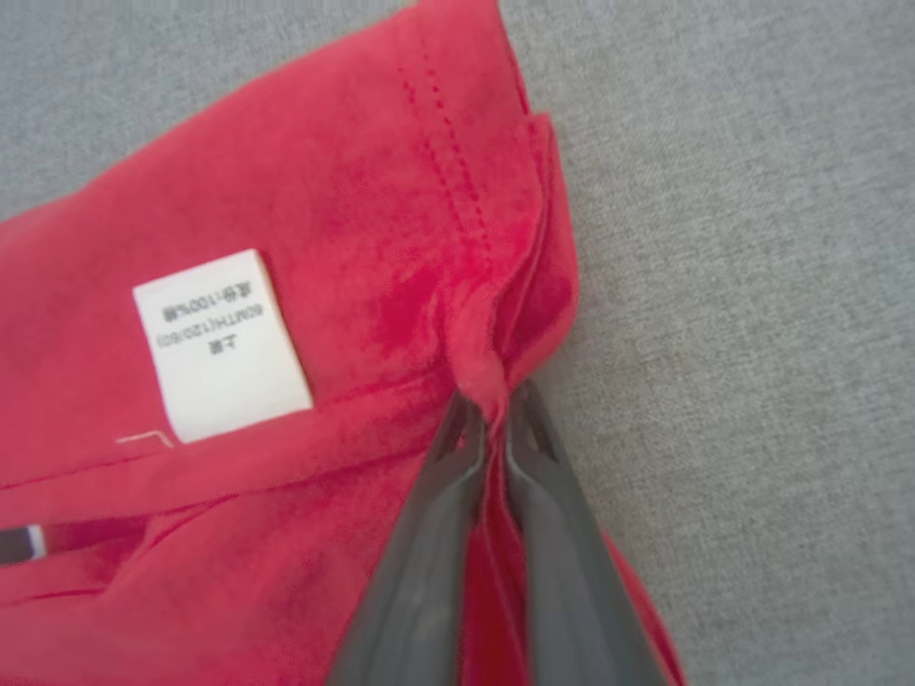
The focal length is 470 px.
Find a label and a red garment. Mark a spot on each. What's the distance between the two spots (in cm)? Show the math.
Label: pixel (230, 373), depth: about 9.5 cm
Red garment: pixel (365, 168), depth: about 8.7 cm
Difference in the image plane: about 4.9 cm
Depth difference = 9.5 - 8.7 = 0.8 cm
Total distance = sqrt(difference in the image plane^2 + depth difference^2) = sqrt(4.9^2 + 0.8^2) = 5.0 cm
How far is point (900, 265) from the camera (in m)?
0.092
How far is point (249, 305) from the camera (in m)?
0.093
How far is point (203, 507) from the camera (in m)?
0.097
